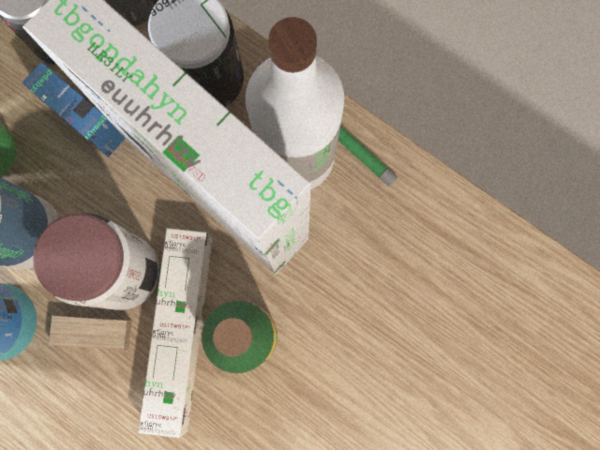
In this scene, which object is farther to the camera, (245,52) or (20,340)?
(245,52)

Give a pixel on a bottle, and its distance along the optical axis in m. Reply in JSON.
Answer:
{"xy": [297, 100], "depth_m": 0.521}

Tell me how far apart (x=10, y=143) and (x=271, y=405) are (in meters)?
0.36

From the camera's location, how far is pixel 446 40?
58.64 inches

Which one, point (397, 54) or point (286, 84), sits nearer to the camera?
point (286, 84)

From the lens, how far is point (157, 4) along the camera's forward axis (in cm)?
63.4

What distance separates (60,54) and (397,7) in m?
1.13

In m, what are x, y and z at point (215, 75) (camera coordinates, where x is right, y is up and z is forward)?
(-0.076, 0.134, 0.664)

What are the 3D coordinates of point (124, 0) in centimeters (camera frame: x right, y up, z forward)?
(-16.9, 21.5, 71.2)

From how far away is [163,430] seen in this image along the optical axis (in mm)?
670

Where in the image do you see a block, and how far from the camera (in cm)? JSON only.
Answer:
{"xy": [90, 333], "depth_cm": 70.8}

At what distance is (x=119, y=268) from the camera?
0.59m

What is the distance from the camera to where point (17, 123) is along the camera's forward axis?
0.76 metres

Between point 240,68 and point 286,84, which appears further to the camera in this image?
point 240,68

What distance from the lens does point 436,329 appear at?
0.73m

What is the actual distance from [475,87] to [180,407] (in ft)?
3.35

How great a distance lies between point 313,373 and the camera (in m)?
0.72

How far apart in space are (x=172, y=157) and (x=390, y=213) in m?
0.33

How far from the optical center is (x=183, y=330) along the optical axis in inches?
26.89
